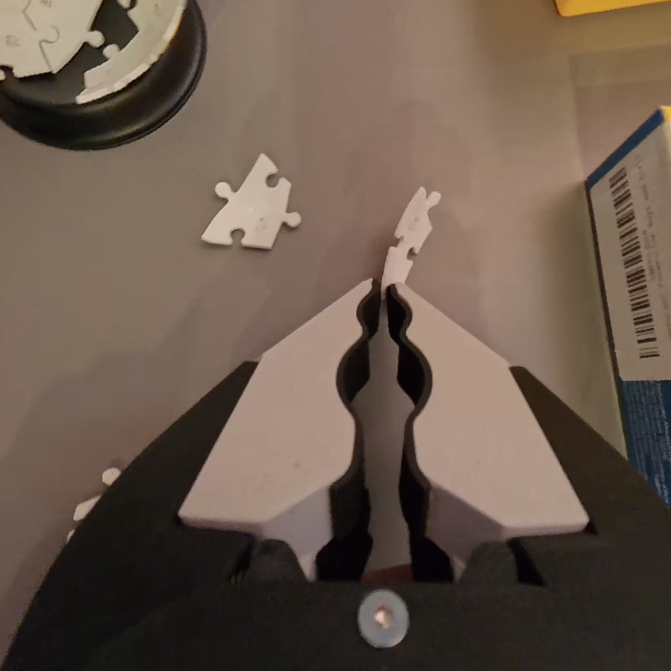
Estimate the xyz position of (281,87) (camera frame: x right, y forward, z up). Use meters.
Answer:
(-0.020, 0.177, 0.103)

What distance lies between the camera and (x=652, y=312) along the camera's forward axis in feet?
0.425

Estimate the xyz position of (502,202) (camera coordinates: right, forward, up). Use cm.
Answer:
(7.0, 16.5, 5.4)

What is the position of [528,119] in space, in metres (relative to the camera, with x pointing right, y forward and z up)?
(0.083, 0.168, 0.091)

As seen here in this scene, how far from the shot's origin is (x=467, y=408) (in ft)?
0.268

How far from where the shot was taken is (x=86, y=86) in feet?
0.550

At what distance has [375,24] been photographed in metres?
0.177

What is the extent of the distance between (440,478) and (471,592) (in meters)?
0.020

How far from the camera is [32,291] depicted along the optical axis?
6.87 inches

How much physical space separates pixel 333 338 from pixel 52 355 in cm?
12.3

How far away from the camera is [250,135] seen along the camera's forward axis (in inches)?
6.92

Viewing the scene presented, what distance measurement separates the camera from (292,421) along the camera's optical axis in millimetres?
82

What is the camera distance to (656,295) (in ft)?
0.415

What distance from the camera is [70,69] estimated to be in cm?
17.6
